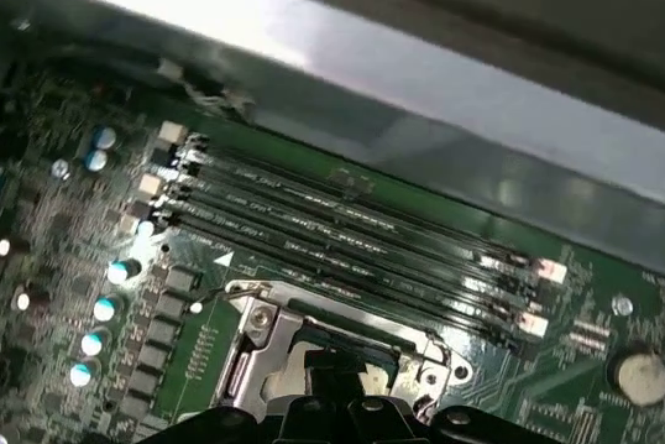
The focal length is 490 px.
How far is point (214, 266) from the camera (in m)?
0.194
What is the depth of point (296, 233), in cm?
19.3
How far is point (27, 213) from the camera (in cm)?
19.5
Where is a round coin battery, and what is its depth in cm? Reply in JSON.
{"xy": [640, 376], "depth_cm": 18.8}
